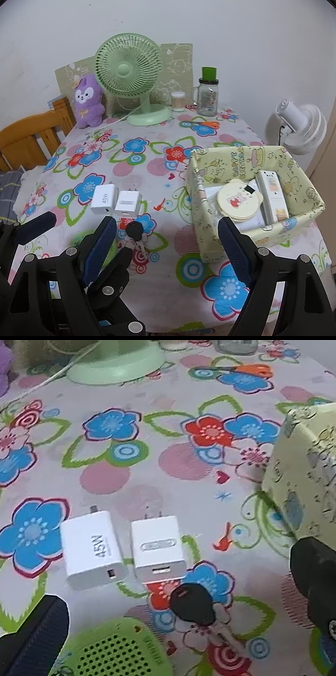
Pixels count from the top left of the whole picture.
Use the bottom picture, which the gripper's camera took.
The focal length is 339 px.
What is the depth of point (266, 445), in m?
0.383
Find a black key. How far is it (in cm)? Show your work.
Pixel: (194, 602)
Endpoints: (169, 605), (213, 605)
Span in pixels = 213 − 169 = 44 px
True span ≈ 3.3 cm
Distance = focal length × true span / span in pixels = 339 × 3.3 / 44 = 25.4 cm
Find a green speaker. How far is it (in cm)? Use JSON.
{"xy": [109, 675], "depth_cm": 20.2}
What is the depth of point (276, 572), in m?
0.268
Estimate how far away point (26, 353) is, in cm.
55.7
